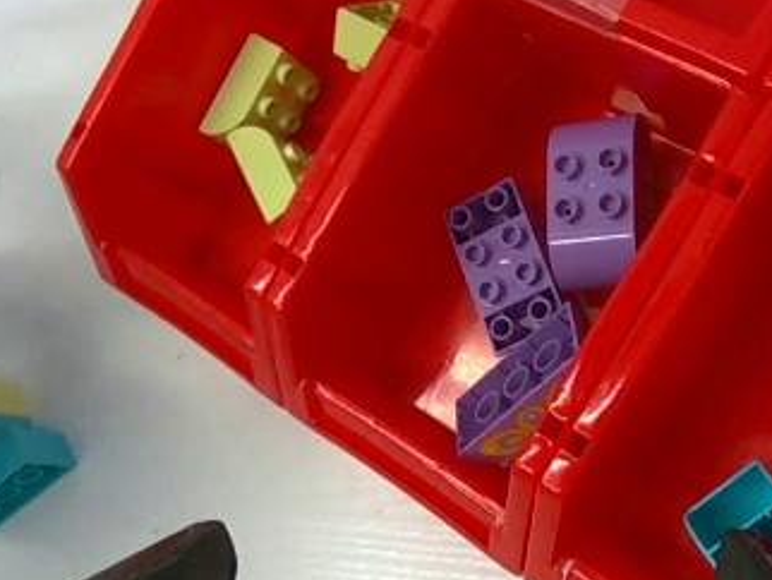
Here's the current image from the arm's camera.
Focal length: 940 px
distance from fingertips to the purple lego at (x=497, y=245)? 0.232 m
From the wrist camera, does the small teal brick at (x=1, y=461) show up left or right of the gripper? Left
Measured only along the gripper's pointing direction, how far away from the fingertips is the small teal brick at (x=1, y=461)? 0.186 m
